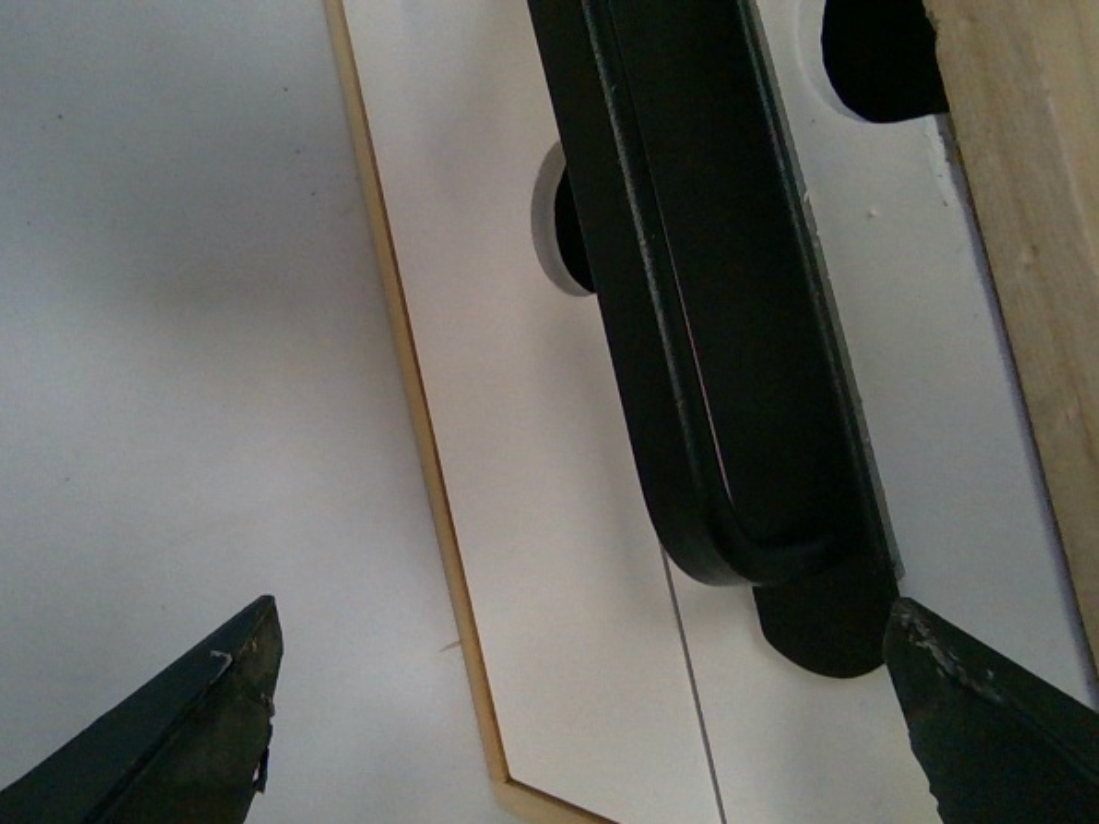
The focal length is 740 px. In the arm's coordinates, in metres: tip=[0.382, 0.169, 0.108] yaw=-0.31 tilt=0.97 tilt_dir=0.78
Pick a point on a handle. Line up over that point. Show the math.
Handle: pixel (686, 96)
Spot straight below the gripper: (240, 645)
Gap right in the picture ~ 0.019 m
Gap up in the picture ~ 0.089 m
Picture right, in the arm's axes = (cos(yaw), sin(yaw)) = (cos(-0.31), sin(-0.31)) = (0.952, -0.305)
Picture up, in the arm's axes = (-sin(yaw), cos(yaw)) = (0.305, 0.952)
Move = gap right * picture right + gap up * picture up = 0.019 * (0.952, -0.305) + 0.089 * (0.305, 0.952) = (0.045, 0.079) m
Target = tip + move = (0.382, 0.169) + (0.045, 0.079) = (0.427, 0.248) m
Distance to move = sqrt(0.045**2 + 0.079**2) = 0.091 m
Lined up to begin with (within 0.02 m)? 0.091 >= 0.02, so no
